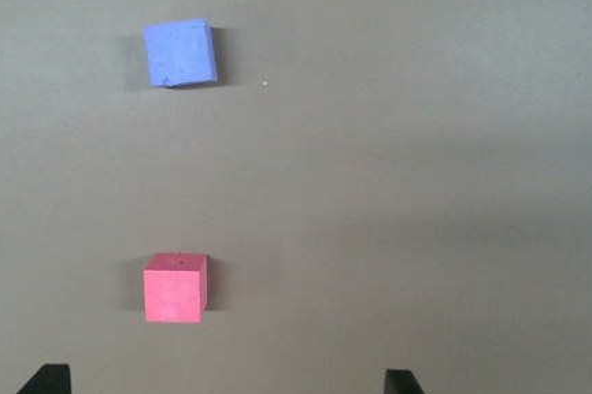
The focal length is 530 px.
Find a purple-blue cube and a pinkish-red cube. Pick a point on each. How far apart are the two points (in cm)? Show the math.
Purple-blue cube: at (180, 45), depth ~ 52.0 cm
Pinkish-red cube: at (177, 289), depth ~ 56.8 cm
Gap across the image ~ 24.7 cm
Depth gap = 56.8 - 52.0 = 4.8 cm
Total distance = sqrt(gap across the image**2 + depth gap**2) = sqrt(24.7**2 + 4.8**2) = 25.2 cm
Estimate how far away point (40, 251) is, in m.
0.623
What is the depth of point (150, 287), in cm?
56.9
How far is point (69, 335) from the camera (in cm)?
64.3
